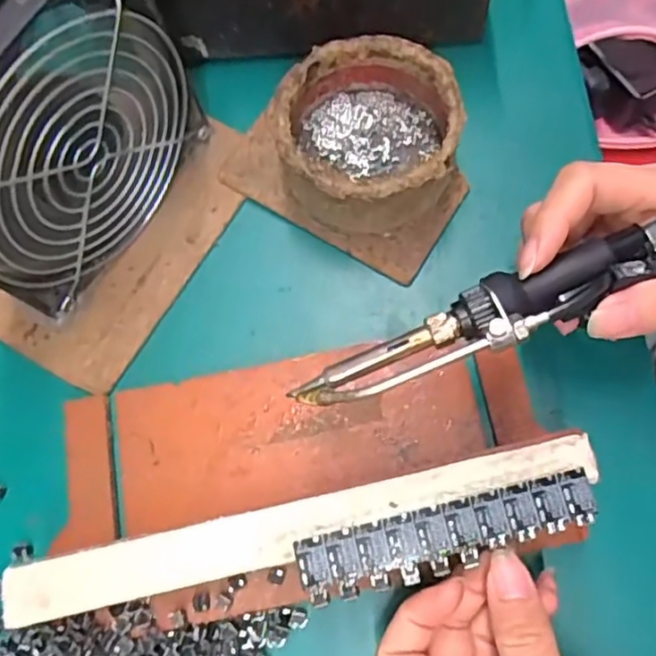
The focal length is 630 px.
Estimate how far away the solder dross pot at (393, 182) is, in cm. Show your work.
Opposite edges: (366, 37), (366, 234)
Real size: about 9.2 cm
Size in the image = 234 - 37 = 197 px
Depth = focal length * real size / size in the image = 630 * 9.2 / 197 = 29.4 cm
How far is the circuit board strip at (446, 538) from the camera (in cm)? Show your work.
Opposite edges: (300, 578), (595, 502)
Real size: about 11.0 cm
Size in the image = sqrt((595 - 300)^2 + (578 - 502)^2) = 305 px
Depth = focal length * real size / size in the image = 630 * 11.0 / 305 = 22.7 cm
